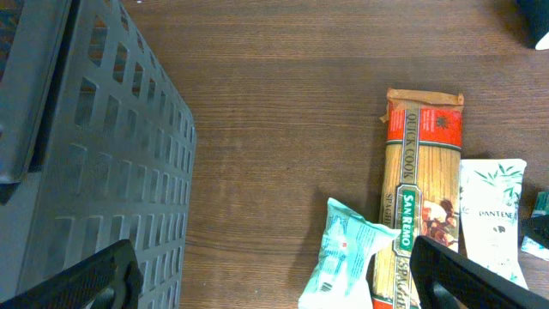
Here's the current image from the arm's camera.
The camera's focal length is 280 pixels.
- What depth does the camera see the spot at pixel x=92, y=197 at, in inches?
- 5.9 inches
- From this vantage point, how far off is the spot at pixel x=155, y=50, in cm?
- 41.9 centimetres
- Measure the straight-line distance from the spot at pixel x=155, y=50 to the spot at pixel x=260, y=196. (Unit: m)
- 0.274 metres
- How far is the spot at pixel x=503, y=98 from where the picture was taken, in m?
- 0.363 metres
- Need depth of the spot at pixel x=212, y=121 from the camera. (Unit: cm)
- 38.8 centimetres
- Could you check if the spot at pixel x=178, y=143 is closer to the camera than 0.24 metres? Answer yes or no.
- No
